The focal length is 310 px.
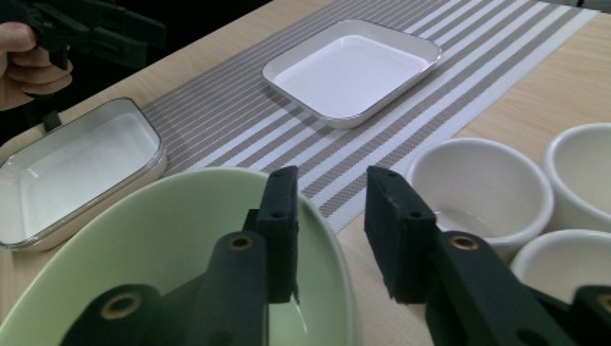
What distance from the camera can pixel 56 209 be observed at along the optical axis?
29.2cm

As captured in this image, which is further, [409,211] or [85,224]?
[85,224]

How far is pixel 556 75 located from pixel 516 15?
12.1cm

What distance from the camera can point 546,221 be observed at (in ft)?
0.42

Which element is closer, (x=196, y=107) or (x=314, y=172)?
(x=314, y=172)

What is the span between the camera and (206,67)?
42.4 centimetres

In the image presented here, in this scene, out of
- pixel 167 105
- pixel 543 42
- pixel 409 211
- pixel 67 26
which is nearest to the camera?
pixel 409 211

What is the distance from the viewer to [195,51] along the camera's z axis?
46.4cm

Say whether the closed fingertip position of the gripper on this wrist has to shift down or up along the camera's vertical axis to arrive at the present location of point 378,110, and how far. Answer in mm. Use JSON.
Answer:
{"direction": "up", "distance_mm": 63}

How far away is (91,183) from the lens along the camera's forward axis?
1.006 feet

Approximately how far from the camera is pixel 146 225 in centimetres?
13.7

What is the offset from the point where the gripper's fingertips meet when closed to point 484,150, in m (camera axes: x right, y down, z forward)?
(0.085, -0.018, 0.050)

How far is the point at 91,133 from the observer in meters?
0.36

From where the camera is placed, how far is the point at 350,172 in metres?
0.26

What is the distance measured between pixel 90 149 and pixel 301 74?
25.1cm

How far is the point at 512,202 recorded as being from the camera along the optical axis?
163 millimetres

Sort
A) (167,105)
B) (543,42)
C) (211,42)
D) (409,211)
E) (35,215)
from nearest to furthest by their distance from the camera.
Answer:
(409,211) → (35,215) → (543,42) → (167,105) → (211,42)

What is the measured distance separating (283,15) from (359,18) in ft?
0.41

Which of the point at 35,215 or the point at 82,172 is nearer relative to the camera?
the point at 35,215

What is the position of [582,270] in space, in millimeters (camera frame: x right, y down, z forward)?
(115, 41, 128)

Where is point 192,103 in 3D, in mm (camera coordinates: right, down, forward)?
(-134, -82, 372)

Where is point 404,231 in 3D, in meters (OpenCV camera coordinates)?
(0.023, 0.014, 0.071)

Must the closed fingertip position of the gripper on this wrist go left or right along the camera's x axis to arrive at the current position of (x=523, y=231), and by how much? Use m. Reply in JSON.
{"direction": "right", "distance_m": 0.081}

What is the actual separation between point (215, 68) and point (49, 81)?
0.18 meters

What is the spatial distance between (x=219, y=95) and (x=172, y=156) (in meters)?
0.10

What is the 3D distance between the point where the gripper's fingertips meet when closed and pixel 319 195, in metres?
0.13

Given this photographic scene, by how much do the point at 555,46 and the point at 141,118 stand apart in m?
0.43
